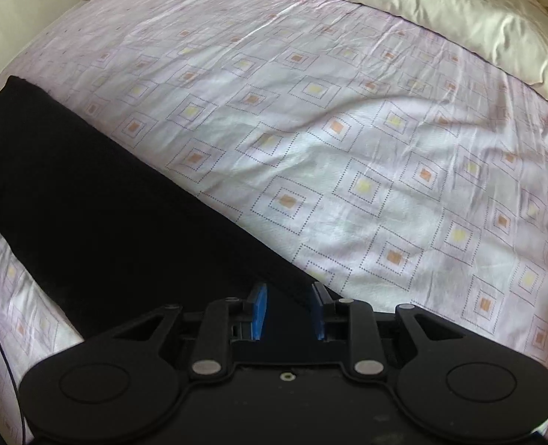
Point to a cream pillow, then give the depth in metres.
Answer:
[467,19], 0.248 metres

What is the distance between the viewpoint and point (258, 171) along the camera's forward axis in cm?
20.9

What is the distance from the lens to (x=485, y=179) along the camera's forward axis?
19.9 centimetres

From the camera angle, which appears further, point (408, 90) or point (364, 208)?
point (408, 90)

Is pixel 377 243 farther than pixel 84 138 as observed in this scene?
No

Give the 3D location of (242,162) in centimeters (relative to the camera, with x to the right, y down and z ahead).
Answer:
(-2.5, -4.7, 21.3)

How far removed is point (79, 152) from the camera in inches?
8.66

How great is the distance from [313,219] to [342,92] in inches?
5.51

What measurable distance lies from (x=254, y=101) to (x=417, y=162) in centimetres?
15.5

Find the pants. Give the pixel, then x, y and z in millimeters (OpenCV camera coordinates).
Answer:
[107, 215], at (-133, -6, 193)

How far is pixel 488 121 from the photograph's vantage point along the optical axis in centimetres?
22.8

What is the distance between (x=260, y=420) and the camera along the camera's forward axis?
0.138 ft

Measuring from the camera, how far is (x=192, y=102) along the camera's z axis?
24.4cm

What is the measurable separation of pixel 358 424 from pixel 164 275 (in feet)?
0.54

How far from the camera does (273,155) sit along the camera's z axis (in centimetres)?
21.4

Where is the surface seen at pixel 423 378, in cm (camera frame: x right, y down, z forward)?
(3.2, 3.4, 4.7)

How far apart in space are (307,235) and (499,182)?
0.640 ft

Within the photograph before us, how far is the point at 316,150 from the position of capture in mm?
215

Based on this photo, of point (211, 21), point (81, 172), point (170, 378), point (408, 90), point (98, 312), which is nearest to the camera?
point (170, 378)

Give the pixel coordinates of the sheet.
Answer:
[374, 185]
